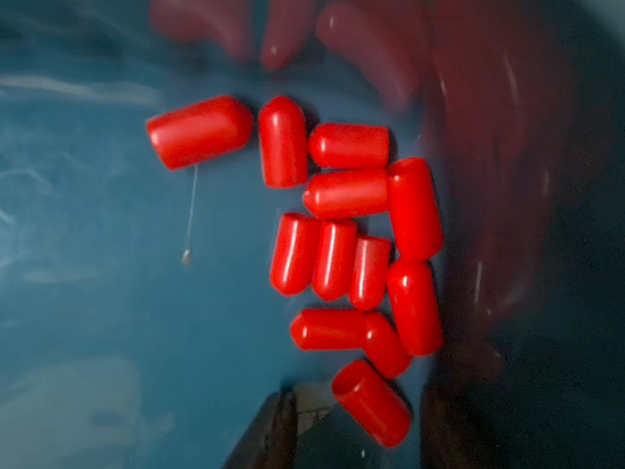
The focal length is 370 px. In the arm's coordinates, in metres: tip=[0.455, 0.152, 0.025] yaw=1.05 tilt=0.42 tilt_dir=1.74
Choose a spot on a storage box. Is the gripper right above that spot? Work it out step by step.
Storage box: pixel (43, 222)
Going straight down, the gripper lands at: (344, 406)
Gap right in the picture: about -0.066 m
Gap up in the picture: about 0.049 m
Picture right, in the arm's axes = (cos(yaw), sin(yaw)) = (cos(1.05), sin(1.05)) = (0.498, 0.867)
Picture up, in the arm's axes = (-sin(yaw), cos(yaw)) = (-0.867, 0.498)
Move = gap right * picture right + gap up * picture up = -0.066 * (0.498, 0.867) + 0.049 * (-0.867, 0.498) = (-0.075, -0.033) m
New position = tip + move = (0.455, 0.152) + (-0.075, -0.033) = (0.380, 0.119) m
Distance to move = sqrt((-0.075)^2 + (-0.033)^2) = 0.082 m
Lined up (within 0.02 m)? 0.082 >= 0.02, so no
